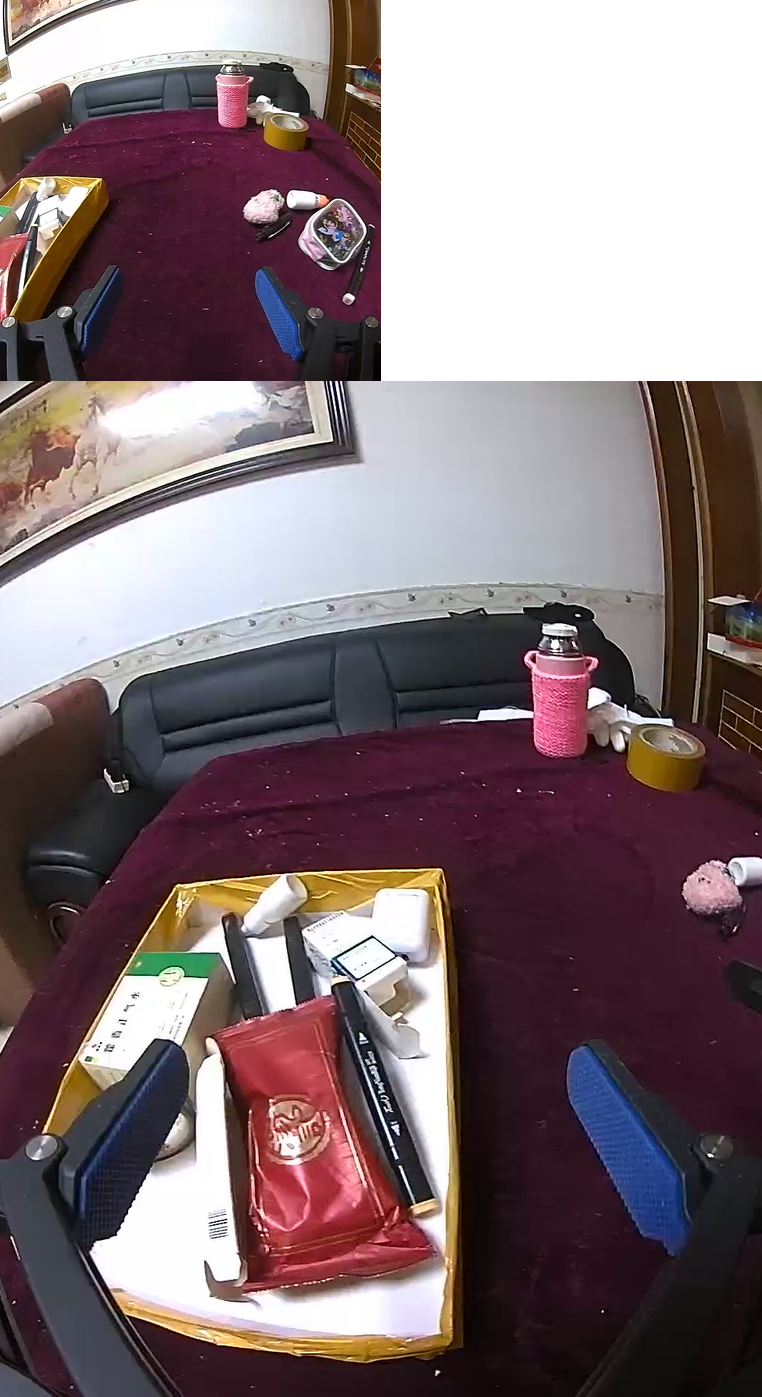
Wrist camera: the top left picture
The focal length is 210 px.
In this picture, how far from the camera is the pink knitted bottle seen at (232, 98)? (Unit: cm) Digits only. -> 49
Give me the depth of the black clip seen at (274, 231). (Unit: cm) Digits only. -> 25
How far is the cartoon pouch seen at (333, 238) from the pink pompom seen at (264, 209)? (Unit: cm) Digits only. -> 9
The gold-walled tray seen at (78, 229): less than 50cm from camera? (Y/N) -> Y
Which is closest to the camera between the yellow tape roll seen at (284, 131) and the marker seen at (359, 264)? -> marker
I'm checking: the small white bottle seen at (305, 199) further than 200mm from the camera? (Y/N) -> Y
